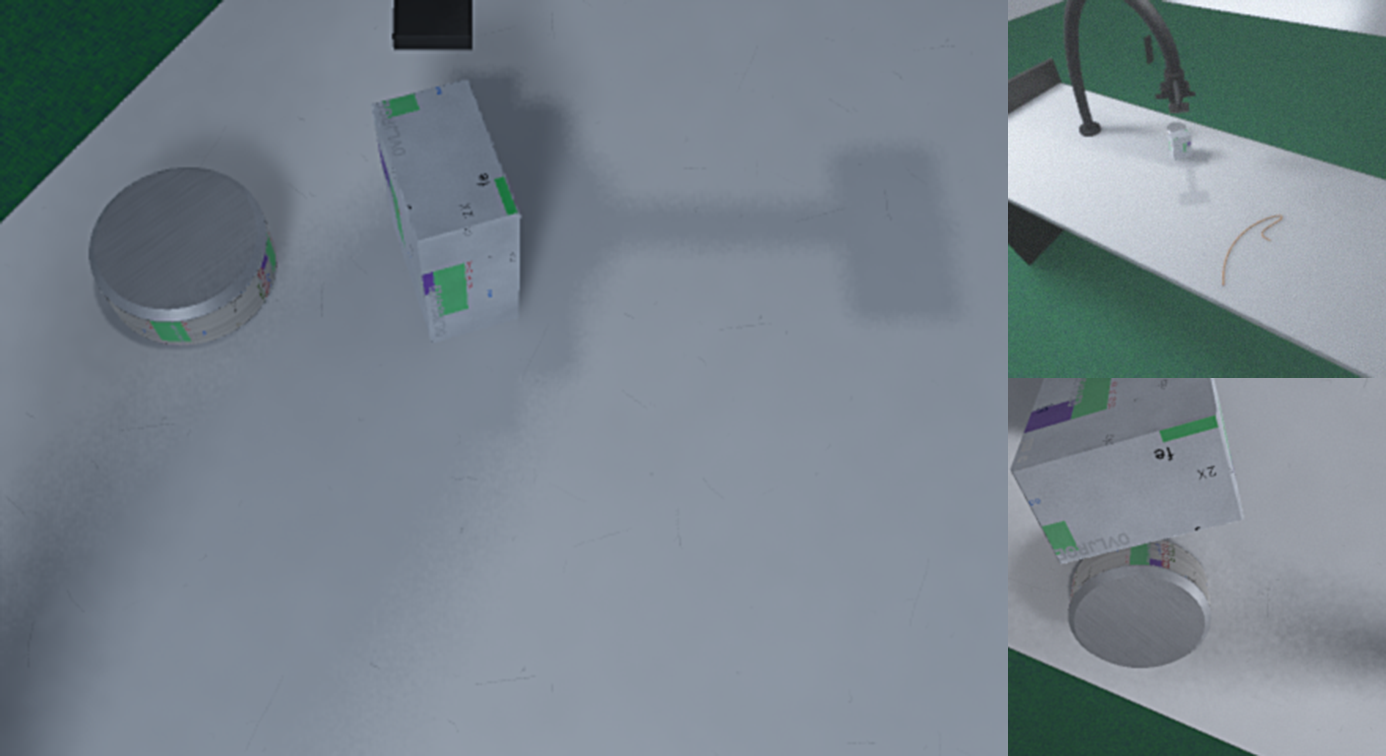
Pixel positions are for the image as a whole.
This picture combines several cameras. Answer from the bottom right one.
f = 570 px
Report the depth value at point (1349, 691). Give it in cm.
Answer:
The depth is 44.3 centimetres.
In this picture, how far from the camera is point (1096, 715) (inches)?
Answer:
73.0 inches, roughly.
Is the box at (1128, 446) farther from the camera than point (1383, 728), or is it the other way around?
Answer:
The more distant is point (1383, 728).
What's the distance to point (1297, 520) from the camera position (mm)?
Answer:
337 millimetres, roughly.
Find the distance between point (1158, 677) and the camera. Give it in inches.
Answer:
Somewhere near 16.6 inches.
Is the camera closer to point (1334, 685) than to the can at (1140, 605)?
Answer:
No.
